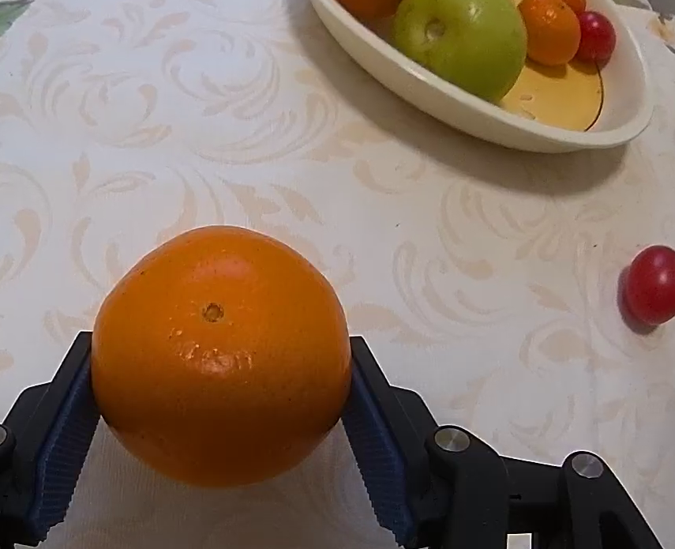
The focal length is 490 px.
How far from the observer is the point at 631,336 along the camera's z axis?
0.18 meters

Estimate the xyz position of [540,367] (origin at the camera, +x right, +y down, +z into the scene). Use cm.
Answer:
(7.4, 3.4, 16.3)

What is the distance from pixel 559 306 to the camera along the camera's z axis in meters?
0.17

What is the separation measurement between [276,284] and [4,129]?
5.43 inches

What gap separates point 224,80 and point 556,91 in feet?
0.53

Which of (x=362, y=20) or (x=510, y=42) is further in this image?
(x=362, y=20)

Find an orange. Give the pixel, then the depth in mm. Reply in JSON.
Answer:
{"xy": [223, 353], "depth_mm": 84}

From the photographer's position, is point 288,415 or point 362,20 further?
point 362,20

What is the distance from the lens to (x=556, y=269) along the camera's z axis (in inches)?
7.10

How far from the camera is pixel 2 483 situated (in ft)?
0.20

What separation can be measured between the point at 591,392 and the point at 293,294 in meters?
0.14

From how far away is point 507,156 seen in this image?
196 millimetres

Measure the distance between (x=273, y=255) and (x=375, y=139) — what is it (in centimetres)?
10.0

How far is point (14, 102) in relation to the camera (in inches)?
6.02

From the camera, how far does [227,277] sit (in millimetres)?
91

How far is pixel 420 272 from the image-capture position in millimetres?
166

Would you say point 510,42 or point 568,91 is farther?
point 568,91

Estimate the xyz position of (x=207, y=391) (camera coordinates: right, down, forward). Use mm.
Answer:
(-22, 21, 82)
